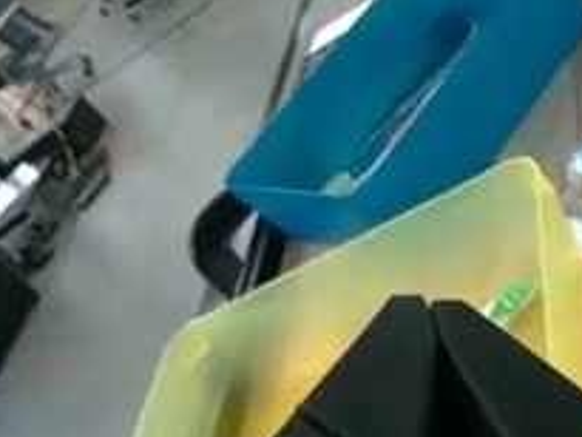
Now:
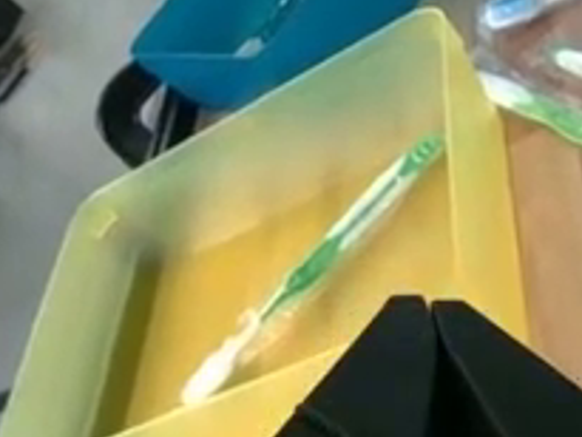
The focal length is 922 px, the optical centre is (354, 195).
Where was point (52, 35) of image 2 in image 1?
[134, 145]
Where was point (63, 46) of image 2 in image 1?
[144, 157]
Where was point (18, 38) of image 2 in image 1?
[102, 147]
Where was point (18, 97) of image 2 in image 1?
[99, 204]
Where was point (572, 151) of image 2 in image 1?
out of view
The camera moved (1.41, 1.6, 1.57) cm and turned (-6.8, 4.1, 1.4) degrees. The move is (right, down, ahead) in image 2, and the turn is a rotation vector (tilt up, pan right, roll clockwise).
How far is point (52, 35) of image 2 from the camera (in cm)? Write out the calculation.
Match in image 1: (134, 145)
Lens distortion: small
Without the rotation = (134, 145) rotated by (6.8, -4.1, -1.4) degrees = (57, 38)
Shift in x = 57 - 52 = 5 px, too small to triangulate
Depth ≈ 452.7 cm
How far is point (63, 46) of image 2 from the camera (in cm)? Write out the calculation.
Match in image 1: (144, 157)
Lens distortion: small
Without the rotation = (144, 157) rotated by (6.8, -4.1, -1.4) degrees = (68, 51)
Shift in x = 68 - 63 = 5 px, too small to triangulate
Depth ≈ 433.4 cm
